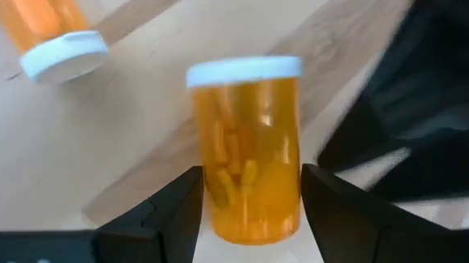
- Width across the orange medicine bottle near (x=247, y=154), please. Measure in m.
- Approximately 0.038m
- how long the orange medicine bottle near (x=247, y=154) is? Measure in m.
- Approximately 0.067m
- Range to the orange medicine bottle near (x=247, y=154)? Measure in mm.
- Approximately 93mm
